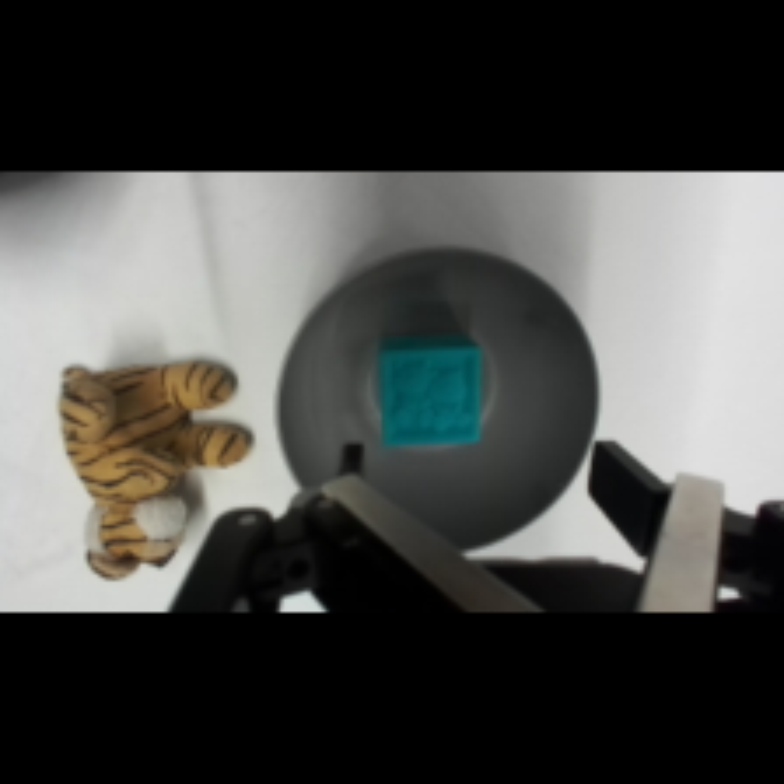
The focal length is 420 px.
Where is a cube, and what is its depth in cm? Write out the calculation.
Location: (432, 393)
Edges: (379, 392), (481, 392)
Apparent span = 481 - 379 = 102 px
Real span ≈ 5.5 cm
Depth = focal length × real span / apparent span = 420 × 5.5 / 102 = 22.6 cm
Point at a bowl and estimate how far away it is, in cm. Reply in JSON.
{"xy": [544, 376], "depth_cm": 25.6}
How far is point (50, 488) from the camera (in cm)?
29.8
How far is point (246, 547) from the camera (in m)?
0.09
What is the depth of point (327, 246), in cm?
25.8
